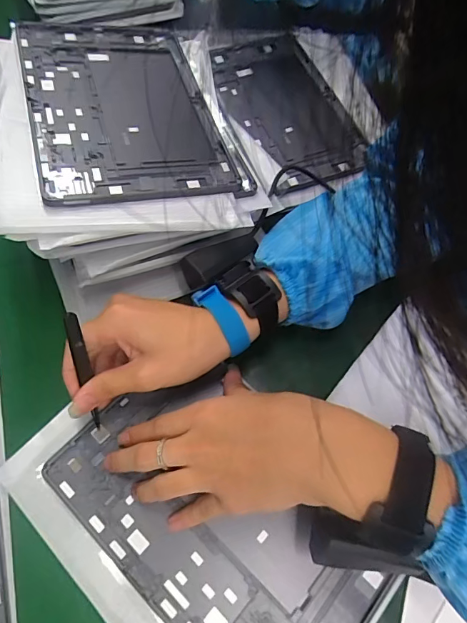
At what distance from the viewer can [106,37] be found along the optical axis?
0.439 metres

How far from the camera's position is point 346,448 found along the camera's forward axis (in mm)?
244

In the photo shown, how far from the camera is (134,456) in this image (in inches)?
12.06

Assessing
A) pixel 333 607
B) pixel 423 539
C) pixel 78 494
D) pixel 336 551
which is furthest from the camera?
pixel 78 494

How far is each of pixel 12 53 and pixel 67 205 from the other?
20.3cm

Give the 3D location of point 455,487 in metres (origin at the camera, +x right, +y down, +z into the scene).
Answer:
(0.122, 0.096, 0.227)

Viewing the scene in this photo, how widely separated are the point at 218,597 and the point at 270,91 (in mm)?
536

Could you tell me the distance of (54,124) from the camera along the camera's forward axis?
37.0 cm

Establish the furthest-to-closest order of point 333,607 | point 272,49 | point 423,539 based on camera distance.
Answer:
point 272,49, point 333,607, point 423,539

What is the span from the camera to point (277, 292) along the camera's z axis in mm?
355

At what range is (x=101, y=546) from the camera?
1.026ft

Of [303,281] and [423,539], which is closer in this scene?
[423,539]

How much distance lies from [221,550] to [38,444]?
17.3 cm

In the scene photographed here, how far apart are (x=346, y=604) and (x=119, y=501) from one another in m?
0.185

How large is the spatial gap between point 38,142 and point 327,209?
262 millimetres

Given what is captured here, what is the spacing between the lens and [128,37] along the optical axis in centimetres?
44.7

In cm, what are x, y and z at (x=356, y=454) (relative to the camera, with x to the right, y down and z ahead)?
(7.1, 8.3, 24.1)

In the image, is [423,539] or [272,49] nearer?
[423,539]

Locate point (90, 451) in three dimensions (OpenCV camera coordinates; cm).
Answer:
(-12.0, 11.7, 34.7)

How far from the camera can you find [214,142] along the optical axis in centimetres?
40.2

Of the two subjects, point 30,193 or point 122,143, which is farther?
point 122,143

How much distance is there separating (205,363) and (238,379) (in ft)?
0.153

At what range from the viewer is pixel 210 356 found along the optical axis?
33.3 cm
